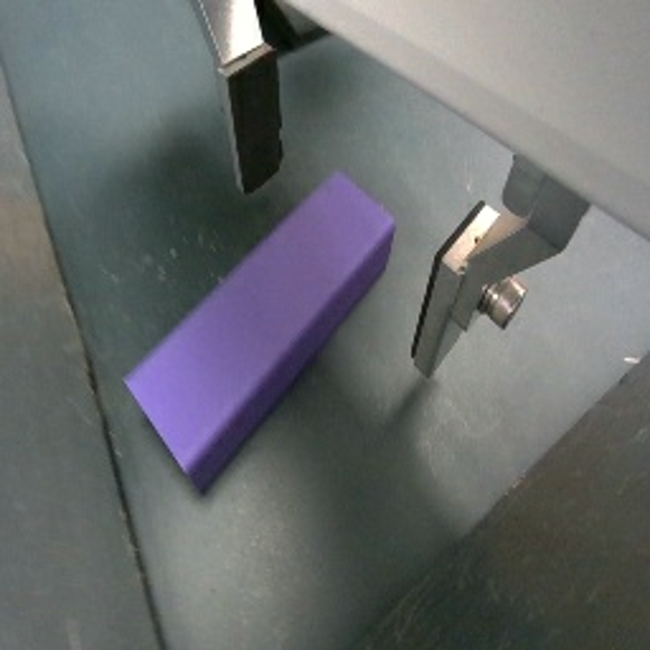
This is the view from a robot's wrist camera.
distance to the spot at (605, 356) minus distance to the spot at (628, 204): 96 millimeters
the spot at (31, 85) camera depth: 215 millimeters
the spot at (69, 521) vs the spot at (209, 346) farther: The spot at (209, 346)
the spot at (552, 392) distance from viewpoint: 146 millimeters
the spot at (625, 463) depth estimate: 112 millimeters
point-to-point distance the spot at (69, 521)–the spot at (625, 463): 155 millimeters
Distance (the spot at (209, 346), the spot at (628, 204)): 109 millimeters
